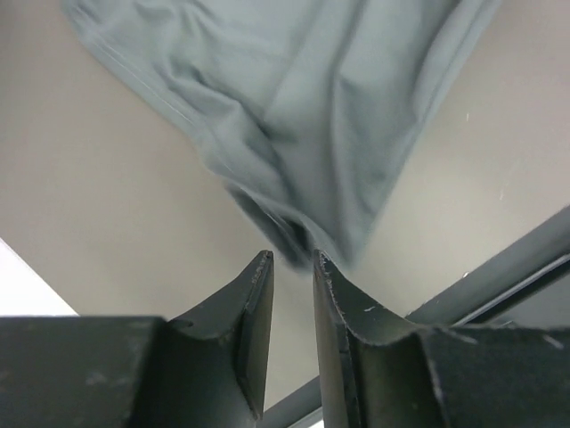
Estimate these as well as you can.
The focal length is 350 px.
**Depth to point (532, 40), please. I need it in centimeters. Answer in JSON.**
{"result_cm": 21.5}

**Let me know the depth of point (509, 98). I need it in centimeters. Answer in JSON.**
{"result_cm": 22.7}

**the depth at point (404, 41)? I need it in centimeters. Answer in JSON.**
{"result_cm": 23.2}

